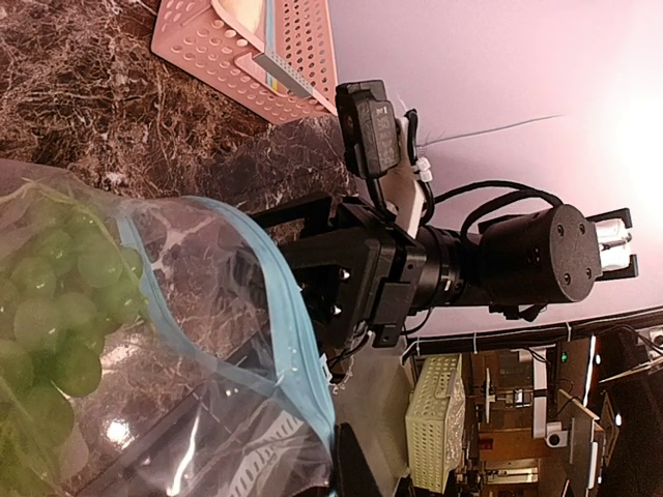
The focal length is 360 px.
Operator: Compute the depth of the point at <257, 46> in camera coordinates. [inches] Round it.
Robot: Depth: 9 in.
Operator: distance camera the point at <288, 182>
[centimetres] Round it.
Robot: Approximately 42 cm.
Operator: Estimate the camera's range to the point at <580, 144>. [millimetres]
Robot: Depth: 496 mm.
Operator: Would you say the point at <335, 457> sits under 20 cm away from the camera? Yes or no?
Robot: yes
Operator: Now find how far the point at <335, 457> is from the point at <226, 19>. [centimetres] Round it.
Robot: Roughly 26 cm.
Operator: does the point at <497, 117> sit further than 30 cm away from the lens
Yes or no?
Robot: yes
